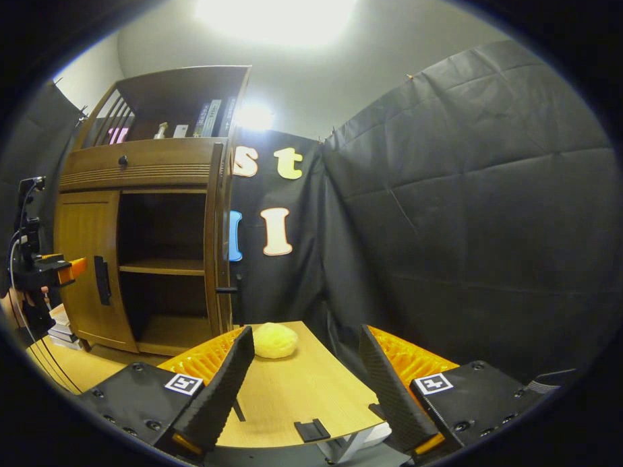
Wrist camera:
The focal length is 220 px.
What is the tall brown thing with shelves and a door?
It is a wooden cabinet.
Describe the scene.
A gripper with two dark and orange jaws faces a light wooden table with a soft, rounded yellow object on it. Behind it stands a tall wooden cabinet with open shelves, and black fabric covers the walls. A few colourful letters hang on the fabric, and another robot arm is visible at the left.
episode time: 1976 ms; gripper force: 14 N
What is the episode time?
1976 ms
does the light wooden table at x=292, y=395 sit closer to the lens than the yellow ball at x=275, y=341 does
Yes
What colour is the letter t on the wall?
Yellow-green
